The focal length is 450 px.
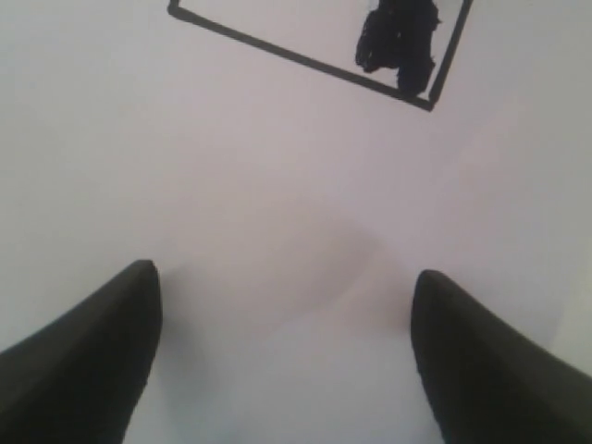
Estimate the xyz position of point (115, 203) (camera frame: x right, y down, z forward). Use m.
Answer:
(-0.052, 0.000, 0.132)

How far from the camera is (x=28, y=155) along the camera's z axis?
133 mm

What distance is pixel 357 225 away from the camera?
0.133 metres

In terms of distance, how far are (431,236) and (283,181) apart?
46mm

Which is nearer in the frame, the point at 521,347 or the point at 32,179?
the point at 521,347

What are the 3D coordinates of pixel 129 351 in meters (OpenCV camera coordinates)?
(-0.036, 0.033, 0.100)

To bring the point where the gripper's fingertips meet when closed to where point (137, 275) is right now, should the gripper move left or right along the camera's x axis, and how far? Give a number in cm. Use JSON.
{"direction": "left", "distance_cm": 3.6}

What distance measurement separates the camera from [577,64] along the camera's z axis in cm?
14.4

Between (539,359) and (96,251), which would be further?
(96,251)

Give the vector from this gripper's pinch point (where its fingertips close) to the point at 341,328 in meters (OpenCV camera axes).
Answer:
(0.014, 0.004, 0.009)

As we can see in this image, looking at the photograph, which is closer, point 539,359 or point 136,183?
point 539,359

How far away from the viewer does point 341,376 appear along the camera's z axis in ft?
0.419

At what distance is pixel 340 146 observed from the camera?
0.447ft

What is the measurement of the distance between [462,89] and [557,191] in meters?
0.042

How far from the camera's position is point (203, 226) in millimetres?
131

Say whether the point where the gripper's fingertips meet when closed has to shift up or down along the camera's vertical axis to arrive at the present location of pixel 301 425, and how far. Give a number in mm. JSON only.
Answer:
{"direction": "down", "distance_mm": 29}

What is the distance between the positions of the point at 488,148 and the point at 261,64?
0.073 meters

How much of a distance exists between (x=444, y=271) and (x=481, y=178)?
0.098 feet

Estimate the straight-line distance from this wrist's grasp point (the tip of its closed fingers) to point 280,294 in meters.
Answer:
0.012

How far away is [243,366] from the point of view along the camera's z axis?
0.416 feet

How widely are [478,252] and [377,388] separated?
48 millimetres

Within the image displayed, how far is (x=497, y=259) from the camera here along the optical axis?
133 mm

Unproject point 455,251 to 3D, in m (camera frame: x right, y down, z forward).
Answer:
(0.047, 0.014, 0.133)

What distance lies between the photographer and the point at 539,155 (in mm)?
139

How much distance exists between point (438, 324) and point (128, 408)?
7.1 centimetres
